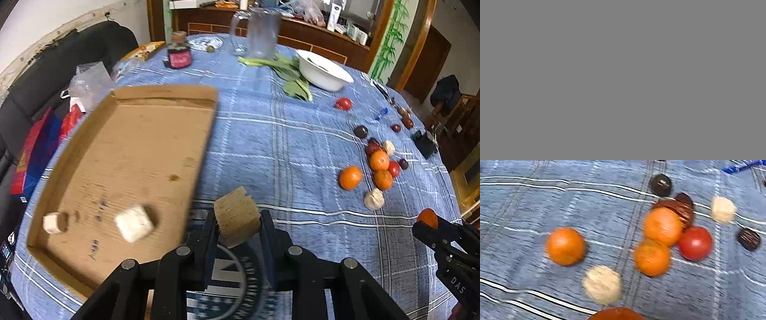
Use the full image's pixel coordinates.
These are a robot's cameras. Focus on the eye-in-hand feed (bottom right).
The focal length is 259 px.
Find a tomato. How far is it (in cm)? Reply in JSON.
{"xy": [695, 242], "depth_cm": 21.4}
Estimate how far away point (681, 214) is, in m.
0.234
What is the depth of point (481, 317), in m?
0.197
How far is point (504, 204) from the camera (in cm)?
28.4
